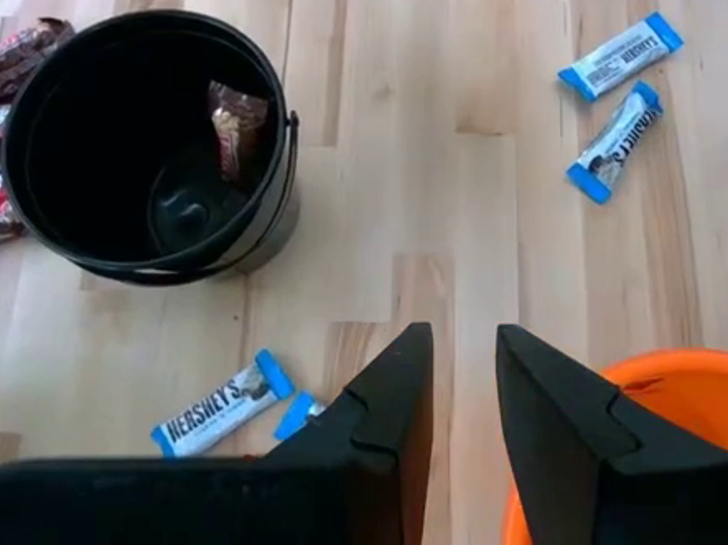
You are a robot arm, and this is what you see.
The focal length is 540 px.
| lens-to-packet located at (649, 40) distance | 40.2 centimeters |
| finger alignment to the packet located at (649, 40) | 16.4 centimeters right, 7.0 centimeters up |
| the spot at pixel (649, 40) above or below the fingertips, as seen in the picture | above |
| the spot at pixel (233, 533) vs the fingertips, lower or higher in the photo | lower |
